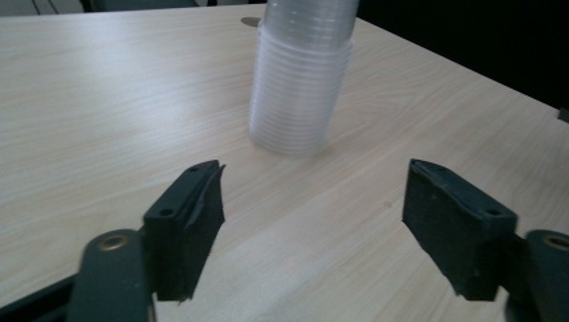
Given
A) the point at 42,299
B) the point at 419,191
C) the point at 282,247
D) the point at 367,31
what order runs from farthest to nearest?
the point at 367,31
the point at 282,247
the point at 419,191
the point at 42,299

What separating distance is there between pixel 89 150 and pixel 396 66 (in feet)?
1.370

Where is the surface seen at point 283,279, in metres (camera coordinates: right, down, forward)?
(0.000, 0.069, 0.168)

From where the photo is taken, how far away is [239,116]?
28.0cm

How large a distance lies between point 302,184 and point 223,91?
0.144m

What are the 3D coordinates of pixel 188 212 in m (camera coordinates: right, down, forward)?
(-0.023, 0.013, 0.072)

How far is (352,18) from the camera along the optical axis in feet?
0.625

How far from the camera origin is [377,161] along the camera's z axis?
0.864 ft

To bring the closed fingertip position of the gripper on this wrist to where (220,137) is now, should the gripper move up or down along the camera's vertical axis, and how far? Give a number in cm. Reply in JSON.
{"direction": "up", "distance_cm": 2.7}

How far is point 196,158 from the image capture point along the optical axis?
227 mm

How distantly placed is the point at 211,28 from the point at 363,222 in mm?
369

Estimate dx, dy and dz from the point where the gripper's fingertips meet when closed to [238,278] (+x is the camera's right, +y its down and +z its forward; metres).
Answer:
(-0.036, 0.060, 0.051)

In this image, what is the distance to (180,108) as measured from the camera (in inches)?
10.74

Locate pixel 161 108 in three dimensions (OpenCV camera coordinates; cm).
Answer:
(-11.2, -4.9, 26.8)

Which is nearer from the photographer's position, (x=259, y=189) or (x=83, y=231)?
(x=83, y=231)

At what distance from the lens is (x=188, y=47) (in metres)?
0.371

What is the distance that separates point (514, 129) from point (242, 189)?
0.353 m

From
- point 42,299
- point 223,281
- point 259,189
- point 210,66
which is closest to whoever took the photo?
point 42,299

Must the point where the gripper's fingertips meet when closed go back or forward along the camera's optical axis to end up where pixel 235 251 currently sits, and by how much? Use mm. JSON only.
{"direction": "forward", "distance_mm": 63}

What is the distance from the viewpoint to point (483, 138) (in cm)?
32.8

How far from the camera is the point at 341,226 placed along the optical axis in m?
0.203

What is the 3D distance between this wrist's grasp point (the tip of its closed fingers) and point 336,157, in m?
0.150

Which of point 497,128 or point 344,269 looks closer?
point 344,269

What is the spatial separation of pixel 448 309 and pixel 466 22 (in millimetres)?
639

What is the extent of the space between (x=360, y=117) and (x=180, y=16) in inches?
12.98

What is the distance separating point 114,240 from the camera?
6.6 cm

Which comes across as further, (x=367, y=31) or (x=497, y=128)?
(x=367, y=31)
